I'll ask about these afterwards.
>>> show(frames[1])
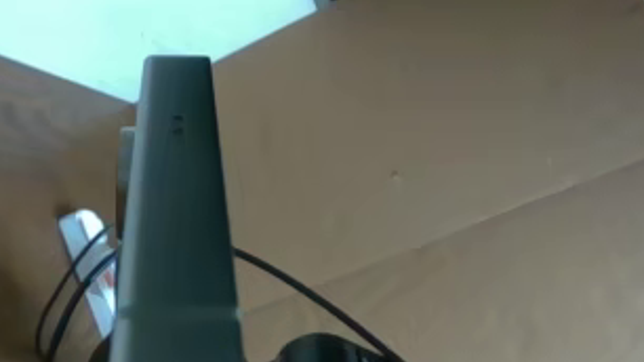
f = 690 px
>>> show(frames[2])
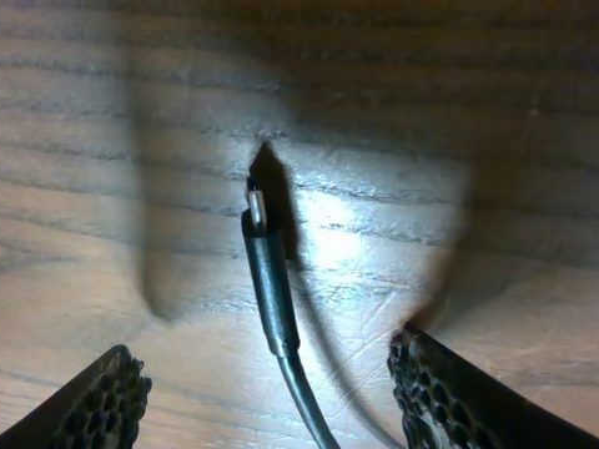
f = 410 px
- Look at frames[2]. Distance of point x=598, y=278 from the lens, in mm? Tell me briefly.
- Somewhere near 80 mm.
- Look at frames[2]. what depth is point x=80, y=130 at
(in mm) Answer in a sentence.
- The camera is 67 mm from point x=80, y=130.
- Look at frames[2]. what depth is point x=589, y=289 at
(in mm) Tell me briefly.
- Around 83 mm.
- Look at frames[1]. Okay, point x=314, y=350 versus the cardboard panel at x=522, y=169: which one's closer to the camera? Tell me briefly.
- Looks like point x=314, y=350.
